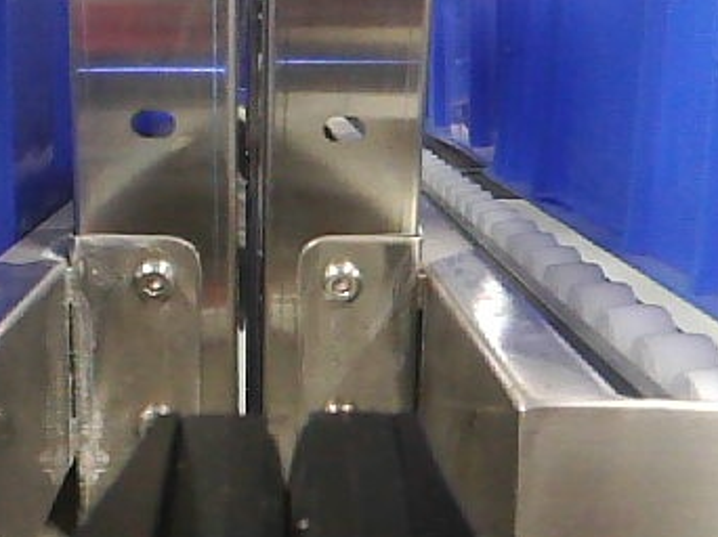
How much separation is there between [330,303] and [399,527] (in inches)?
9.05

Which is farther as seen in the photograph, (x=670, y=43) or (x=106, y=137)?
(x=670, y=43)

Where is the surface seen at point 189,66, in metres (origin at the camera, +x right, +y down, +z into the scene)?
(-0.047, -0.056, 0.284)

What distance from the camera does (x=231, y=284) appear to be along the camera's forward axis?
0.313m

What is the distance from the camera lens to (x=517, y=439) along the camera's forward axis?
21.5 cm

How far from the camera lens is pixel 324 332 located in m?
0.320

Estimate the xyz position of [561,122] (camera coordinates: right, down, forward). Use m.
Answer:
(0.096, -0.070, 0.506)

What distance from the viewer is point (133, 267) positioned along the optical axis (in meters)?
0.301

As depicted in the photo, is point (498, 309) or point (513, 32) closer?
point (498, 309)

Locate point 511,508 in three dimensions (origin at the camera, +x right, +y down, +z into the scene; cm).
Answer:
(3.0, 4.8, 21.9)

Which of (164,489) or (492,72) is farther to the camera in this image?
(492,72)

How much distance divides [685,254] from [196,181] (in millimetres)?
162

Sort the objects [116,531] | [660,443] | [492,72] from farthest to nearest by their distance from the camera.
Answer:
1. [492,72]
2. [660,443]
3. [116,531]

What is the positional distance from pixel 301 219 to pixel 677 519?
0.139 metres

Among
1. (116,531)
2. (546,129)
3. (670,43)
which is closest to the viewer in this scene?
(116,531)

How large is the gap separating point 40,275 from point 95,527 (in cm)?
20.4

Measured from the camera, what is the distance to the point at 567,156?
49.9 centimetres

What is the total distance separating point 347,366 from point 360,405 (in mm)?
15

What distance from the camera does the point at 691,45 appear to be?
0.345 m

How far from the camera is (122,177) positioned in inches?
11.49

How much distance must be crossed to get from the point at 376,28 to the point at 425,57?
0.055ft

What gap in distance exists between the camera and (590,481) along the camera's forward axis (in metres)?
0.213

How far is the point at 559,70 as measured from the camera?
0.506 metres
